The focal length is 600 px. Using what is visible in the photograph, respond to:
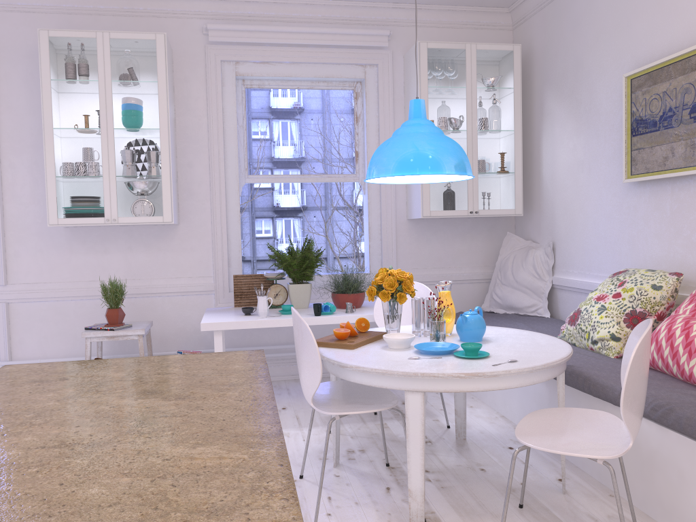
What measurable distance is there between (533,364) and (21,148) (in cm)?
389

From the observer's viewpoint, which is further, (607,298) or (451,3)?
(451,3)

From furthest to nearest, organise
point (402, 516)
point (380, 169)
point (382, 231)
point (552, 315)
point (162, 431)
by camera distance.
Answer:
1. point (382, 231)
2. point (552, 315)
3. point (380, 169)
4. point (402, 516)
5. point (162, 431)

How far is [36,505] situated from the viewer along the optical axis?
28.6 inches

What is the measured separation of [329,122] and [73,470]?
4322 millimetres

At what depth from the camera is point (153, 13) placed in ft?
14.7

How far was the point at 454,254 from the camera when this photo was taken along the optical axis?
500 cm

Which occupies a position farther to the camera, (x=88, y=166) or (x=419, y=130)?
(x=88, y=166)

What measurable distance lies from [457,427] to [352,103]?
2.80 m

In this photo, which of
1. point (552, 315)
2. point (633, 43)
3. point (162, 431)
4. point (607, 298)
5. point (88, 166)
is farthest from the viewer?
point (552, 315)

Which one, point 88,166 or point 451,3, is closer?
point 88,166

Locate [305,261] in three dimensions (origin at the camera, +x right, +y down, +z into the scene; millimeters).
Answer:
(-297, 2, 4217)

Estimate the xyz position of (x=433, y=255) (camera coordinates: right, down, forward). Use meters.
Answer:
(0.70, -0.05, 4.97)

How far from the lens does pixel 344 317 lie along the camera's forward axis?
3819mm

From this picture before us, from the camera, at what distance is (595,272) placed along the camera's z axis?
3.97 metres

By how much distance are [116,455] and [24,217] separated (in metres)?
4.09

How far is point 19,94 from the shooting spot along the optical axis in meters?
4.35

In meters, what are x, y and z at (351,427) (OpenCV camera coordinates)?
(0.02, 0.98, 3.54)

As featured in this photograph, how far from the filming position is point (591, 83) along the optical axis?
12.9 ft

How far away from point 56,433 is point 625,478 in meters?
2.04

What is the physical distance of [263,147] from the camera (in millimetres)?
4821

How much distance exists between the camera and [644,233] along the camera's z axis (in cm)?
348

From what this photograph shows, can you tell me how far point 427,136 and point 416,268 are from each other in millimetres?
2144
